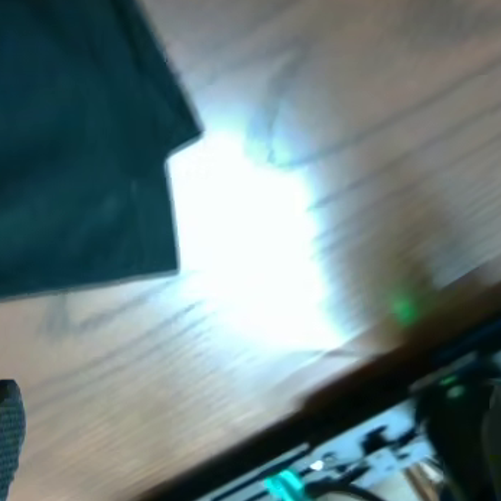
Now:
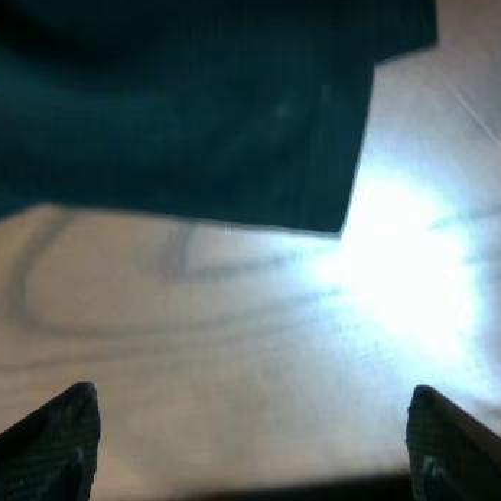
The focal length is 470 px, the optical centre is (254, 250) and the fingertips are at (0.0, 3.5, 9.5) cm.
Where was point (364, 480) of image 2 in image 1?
[259, 432]
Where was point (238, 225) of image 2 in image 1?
[101, 284]
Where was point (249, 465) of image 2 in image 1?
[168, 457]
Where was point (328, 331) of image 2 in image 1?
[195, 336]
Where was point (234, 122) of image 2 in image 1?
[74, 217]
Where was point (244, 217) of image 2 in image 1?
[102, 276]
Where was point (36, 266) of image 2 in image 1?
out of view
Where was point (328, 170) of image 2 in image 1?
[155, 230]
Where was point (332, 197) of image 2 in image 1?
[163, 247]
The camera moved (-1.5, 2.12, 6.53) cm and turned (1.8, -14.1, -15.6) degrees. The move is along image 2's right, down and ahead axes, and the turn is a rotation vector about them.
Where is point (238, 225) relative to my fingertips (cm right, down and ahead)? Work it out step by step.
Match in image 1: (101, 284)
Lens distortion: small
Corrected for the turn = (101, 284) rotated by (-1.8, 14.1, 15.6) degrees = (215, 272)
Disparity in y = 272 - 225 = 47 px
Pixels from centre = 272 - 250 = 22 px
Depth = (focal length * move down - pixels from centre * move ahead) / disparity = (470 * 2.12 - 22 * 6.53) / 47 = (996.4 - 143.66) / 47 = 852.74 / 47 = 18.1 cm
Right of the camera = (x - centre x) * depth / focal length = (238 - 254) * 18.1 / 470 = -0.6 cm
Down from the camera = (y - centre y) * depth / focal length = (225 - 250) * 18.1 / 470 = -1.0 cm
From the fingertips = (right, down, depth) - fingertips = (-0.6, -1.0, 18.1) - (0.0, 3.5, 9.5) = (-0.6, -4.5, 8.6) cm
Is that point where the fingertips would close? no
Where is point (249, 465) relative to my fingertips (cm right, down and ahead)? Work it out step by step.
Match in image 1: (168, 457)
Lens distortion: small
Corrected for the turn = (168, 457) rotated by (-1.8, 14.1, 15.6) degrees = (229, 454)
Disparity in x = 229 - 249 = -20 px
Pixels from centre = 229 - 254 = -25 px
Depth = (focal length * move right - pixels from centre * move ahead) / disparity = (470 * (-1.5) - (-25) * 6.53) / (-20) = (-705 - (-163.25)) / (-20) = -541.75 / (-20) = 27.1 cm
Right of the camera = (x - centre x) * depth / focal length = (249 - 254) * 27.1 / 470 = -0.3 cm
Down from the camera = (y - centre y) * depth / focal length = (465 - 250) * 27.1 / 470 = 12.4 cm
From the fingertips = (right, down, depth) - fingertips = (-0.3, 12.4, 27.1) - (0.0, 3.5, 9.5) = (-0.3, 8.9, 17.6) cm
Is that point where the fingertips would close? no
